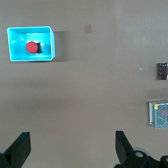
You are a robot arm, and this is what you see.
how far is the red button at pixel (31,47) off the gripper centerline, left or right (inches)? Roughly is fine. left: 6
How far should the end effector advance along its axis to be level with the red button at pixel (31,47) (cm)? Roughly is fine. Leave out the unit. 32
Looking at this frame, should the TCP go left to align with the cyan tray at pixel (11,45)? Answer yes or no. yes
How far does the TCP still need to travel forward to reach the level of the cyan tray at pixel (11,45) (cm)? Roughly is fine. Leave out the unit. 34
